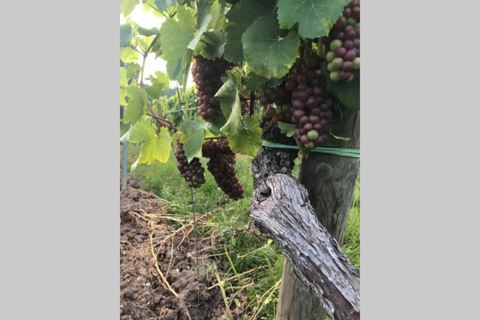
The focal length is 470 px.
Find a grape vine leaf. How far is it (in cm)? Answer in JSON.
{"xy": [180, 41], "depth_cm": 72.2}
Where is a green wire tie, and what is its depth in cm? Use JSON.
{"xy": [318, 149], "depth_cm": 65.9}
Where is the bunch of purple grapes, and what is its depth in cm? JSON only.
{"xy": [309, 102], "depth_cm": 59.7}
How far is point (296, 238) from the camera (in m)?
0.610
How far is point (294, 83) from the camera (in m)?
0.622
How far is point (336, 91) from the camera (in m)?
0.598
